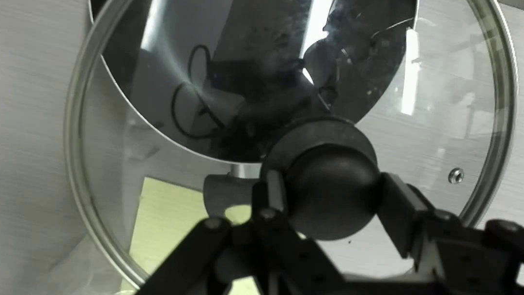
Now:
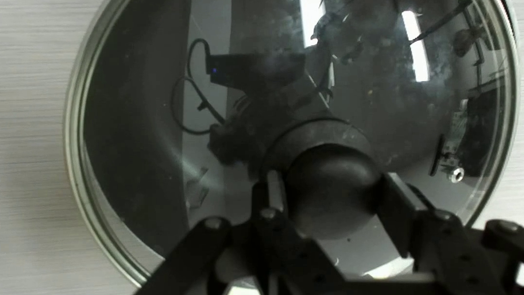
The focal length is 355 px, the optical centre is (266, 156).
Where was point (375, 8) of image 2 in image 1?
out of view
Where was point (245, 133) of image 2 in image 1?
moved
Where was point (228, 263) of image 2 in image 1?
on the gripper
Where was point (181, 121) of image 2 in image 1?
moved
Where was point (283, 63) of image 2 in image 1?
moved
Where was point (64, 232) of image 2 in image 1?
[41, 92]
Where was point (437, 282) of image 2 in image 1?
on the gripper
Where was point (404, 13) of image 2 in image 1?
out of view
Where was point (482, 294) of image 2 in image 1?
on the gripper
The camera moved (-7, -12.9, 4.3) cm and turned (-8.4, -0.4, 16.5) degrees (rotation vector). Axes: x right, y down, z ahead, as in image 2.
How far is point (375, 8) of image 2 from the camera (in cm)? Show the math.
Match in image 1: out of view, so can't triangulate
Depth by eye ≈ 19.3 cm
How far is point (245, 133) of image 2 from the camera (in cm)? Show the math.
Match in image 1: it moved, so can't triangulate
Depth by eye ≈ 20.5 cm
